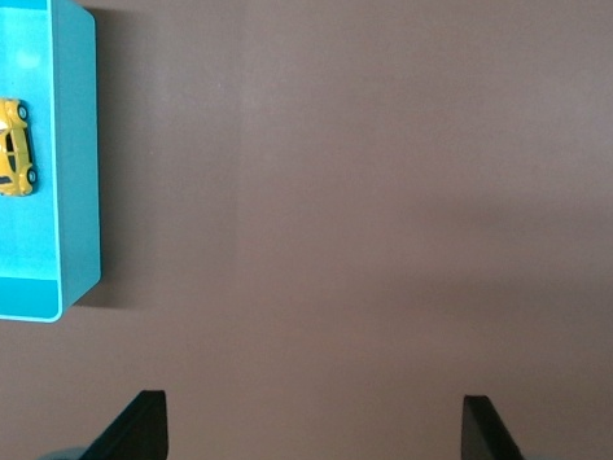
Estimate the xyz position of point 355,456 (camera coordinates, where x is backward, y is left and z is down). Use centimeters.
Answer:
(-62.3, -6.2, 28.5)

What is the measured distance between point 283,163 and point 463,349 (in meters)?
0.30

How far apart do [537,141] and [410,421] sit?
366 millimetres

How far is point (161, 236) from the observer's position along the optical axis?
592 mm

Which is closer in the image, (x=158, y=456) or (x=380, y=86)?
(x=158, y=456)

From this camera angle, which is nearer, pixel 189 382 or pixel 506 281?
pixel 506 281

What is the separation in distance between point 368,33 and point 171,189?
27.8cm

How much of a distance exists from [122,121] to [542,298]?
52.0 cm

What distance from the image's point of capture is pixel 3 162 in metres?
0.55

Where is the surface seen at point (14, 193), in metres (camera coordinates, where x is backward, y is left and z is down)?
(-0.575, 0.319, -0.040)

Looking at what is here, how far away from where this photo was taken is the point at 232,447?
63.3 centimetres

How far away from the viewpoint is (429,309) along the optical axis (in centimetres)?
58.1

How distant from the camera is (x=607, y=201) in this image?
54.2 cm

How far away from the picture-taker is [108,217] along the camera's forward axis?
1.947 feet

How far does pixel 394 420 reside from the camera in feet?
2.00

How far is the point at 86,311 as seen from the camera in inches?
24.27

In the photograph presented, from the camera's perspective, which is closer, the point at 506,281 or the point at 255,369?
the point at 506,281
